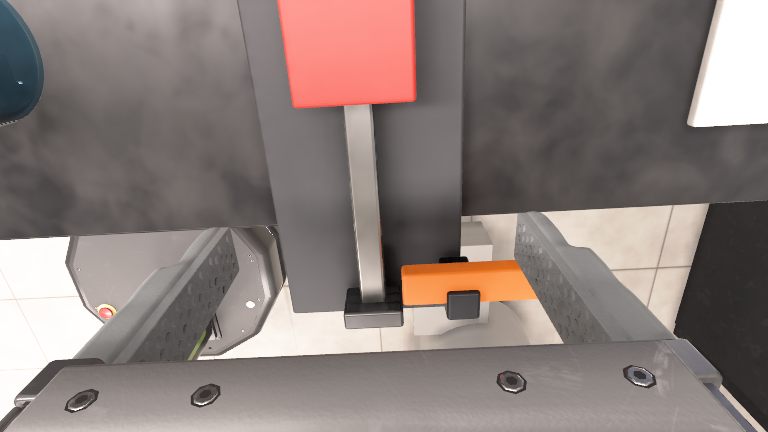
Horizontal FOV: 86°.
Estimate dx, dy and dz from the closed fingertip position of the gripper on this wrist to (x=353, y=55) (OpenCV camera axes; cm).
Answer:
(-0.9, -7.8, 1.0)

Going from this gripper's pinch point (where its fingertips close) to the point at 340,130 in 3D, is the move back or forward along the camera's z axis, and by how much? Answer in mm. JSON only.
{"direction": "forward", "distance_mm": 59}

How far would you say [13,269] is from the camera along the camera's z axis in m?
1.320

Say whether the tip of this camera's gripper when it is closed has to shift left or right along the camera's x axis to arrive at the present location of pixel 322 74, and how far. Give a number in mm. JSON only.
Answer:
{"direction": "left", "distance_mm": 23}

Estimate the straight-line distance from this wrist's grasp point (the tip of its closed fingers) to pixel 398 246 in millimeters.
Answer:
90

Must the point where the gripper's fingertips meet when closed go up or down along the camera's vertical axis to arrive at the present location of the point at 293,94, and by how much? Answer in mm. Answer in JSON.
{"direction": "up", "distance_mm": 63}

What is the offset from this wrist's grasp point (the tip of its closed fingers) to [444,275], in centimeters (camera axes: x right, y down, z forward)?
(3.6, 2.1, 5.4)

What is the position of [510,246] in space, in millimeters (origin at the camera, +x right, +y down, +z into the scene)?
(395, 95, 1288)

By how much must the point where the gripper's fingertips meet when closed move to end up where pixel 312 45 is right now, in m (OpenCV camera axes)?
(-0.026, -0.081, 0.008)

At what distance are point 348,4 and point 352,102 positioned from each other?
3.8 centimetres

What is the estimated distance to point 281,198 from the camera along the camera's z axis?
0.783ft

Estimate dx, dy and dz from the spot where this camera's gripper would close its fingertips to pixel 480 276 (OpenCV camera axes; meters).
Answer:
(0.054, 0.022, 0.054)

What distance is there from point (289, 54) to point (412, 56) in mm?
52

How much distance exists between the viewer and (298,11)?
0.545ft

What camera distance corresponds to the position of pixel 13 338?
143.6 centimetres

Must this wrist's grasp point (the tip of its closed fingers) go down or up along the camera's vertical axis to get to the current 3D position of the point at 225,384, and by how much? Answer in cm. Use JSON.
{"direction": "down", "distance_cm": 1.8}

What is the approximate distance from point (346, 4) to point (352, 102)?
0.038 meters

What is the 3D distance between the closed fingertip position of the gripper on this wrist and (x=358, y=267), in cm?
7.8

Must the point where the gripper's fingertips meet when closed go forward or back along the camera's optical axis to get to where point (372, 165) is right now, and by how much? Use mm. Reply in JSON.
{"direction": "forward", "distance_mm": 48}

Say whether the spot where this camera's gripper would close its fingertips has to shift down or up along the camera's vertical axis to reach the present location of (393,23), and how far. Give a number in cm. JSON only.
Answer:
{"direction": "up", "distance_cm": 8.9}
